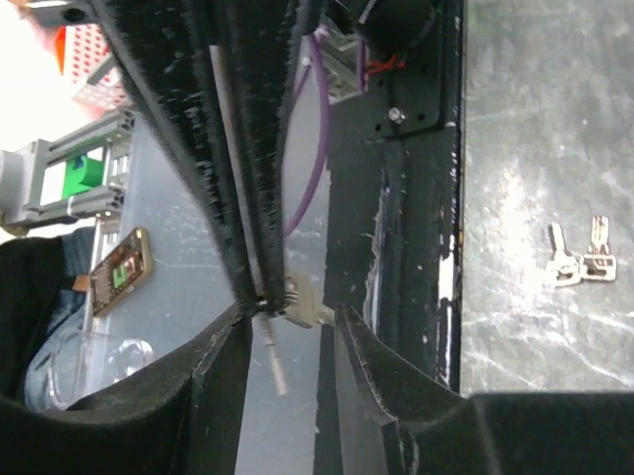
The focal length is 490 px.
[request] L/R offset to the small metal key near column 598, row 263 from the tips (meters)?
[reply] Estimate: 0.181 m right.
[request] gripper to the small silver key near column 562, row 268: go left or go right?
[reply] Pretty sure it's right.
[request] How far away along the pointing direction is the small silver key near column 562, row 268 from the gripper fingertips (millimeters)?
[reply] About 109 mm.
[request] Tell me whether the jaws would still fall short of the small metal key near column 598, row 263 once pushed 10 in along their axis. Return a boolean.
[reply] False
